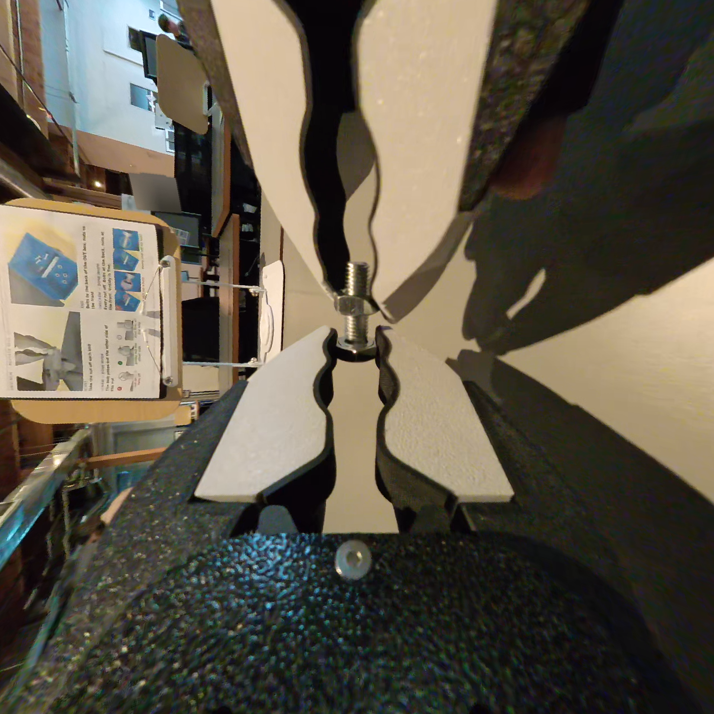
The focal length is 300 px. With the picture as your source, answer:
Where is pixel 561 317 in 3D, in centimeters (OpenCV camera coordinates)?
(8.3, -1.6, 12.2)

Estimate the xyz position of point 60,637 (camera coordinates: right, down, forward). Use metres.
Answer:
(-0.044, 0.041, 0.044)

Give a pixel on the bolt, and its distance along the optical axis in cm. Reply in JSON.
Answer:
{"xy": [356, 305], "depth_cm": 11.0}

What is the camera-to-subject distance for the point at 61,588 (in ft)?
15.80

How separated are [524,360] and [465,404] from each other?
0.213 ft

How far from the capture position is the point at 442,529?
0.06m

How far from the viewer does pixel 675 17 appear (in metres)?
0.09

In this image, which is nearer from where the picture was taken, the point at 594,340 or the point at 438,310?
the point at 594,340

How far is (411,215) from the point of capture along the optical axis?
0.08 meters

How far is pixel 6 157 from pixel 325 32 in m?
6.09

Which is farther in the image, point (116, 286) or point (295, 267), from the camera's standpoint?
point (116, 286)

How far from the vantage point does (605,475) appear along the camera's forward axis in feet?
0.36

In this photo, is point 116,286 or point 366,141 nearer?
point 366,141

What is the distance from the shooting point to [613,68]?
10.6 centimetres

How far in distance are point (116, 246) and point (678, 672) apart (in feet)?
2.16

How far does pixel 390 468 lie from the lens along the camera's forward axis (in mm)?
71

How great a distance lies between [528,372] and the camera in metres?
0.13

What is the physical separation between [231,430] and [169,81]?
206.6cm
